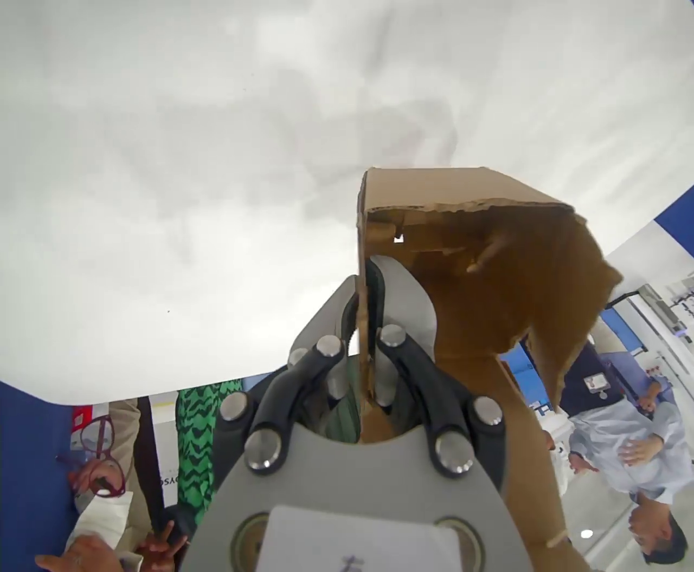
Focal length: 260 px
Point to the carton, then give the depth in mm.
<460, 270>, 188 mm
